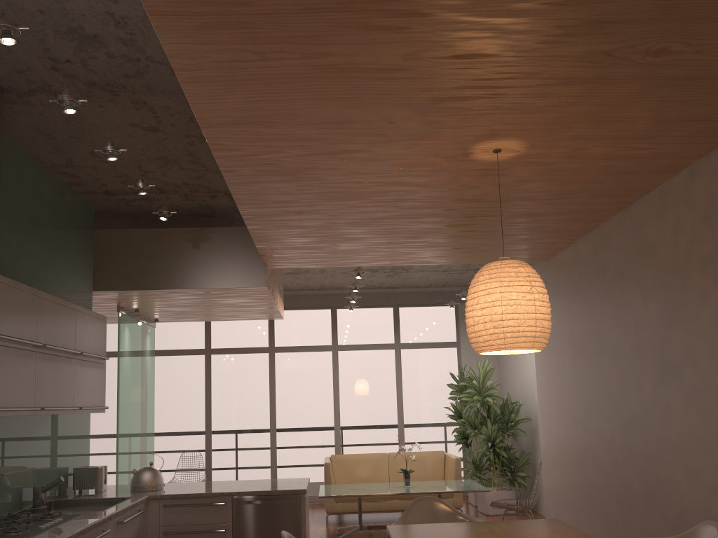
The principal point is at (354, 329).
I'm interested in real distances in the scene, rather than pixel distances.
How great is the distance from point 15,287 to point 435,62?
2.58 m

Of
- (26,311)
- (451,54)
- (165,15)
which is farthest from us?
(26,311)

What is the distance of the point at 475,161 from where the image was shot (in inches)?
129

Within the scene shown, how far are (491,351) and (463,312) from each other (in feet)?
24.2

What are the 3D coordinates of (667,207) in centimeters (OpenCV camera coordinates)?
(186, -72, 369)

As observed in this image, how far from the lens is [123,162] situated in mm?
4654

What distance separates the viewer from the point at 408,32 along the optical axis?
6.95 feet

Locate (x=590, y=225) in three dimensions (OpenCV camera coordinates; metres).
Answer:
(1.74, -0.77, 4.58)

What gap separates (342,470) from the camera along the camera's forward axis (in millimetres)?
8566

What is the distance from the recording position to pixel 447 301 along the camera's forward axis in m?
10.1

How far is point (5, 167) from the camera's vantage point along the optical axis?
4.11m

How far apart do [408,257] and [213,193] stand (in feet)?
5.87

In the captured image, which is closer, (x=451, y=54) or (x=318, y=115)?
(x=451, y=54)

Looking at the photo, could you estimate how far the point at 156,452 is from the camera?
972 centimetres

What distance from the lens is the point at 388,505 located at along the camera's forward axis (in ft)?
26.1

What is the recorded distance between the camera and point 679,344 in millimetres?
3604

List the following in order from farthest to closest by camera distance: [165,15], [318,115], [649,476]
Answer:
[649,476] → [318,115] → [165,15]

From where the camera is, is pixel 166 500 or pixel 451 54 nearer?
pixel 451 54

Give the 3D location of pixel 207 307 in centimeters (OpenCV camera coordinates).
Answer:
(-159, -23, 670)

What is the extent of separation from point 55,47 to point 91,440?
7.72m

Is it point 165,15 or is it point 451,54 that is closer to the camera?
point 165,15

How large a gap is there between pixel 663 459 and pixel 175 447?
25.1 feet

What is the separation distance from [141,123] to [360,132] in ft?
6.16
